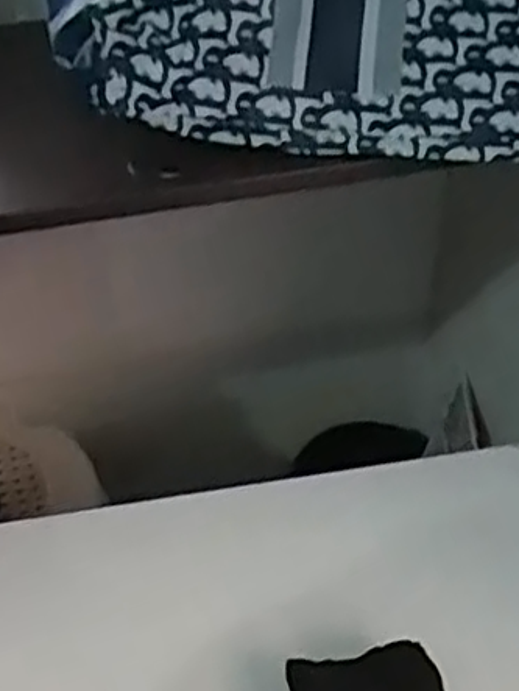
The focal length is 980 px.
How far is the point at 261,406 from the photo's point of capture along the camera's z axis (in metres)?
1.273

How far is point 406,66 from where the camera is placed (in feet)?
2.253

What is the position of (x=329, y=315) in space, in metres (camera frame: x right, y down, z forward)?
(0.084, -0.036, 1.179)

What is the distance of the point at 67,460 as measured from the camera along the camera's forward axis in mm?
1042

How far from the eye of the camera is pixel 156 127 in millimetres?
683

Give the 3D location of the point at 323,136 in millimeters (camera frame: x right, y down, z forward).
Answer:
(45, -149, 694)

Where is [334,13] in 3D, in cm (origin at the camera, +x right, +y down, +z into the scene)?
(5.2, -23.1, 67.6)

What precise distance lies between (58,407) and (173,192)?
593mm

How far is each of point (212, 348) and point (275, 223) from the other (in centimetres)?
20.8

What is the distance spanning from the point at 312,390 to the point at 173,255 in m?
0.320

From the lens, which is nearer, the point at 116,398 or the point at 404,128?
the point at 404,128

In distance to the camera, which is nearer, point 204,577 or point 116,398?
point 204,577

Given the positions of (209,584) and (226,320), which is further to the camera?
(226,320)

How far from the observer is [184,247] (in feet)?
3.375

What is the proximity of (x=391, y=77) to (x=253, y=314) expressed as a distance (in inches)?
19.62

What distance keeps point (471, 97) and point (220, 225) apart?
0.386 metres

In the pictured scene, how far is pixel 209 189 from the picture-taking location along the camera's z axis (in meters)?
0.677

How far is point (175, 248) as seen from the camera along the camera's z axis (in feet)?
3.366

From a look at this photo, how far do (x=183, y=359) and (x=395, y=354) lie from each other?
0.268 m

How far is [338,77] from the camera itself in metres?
0.684

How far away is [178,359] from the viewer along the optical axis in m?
1.183
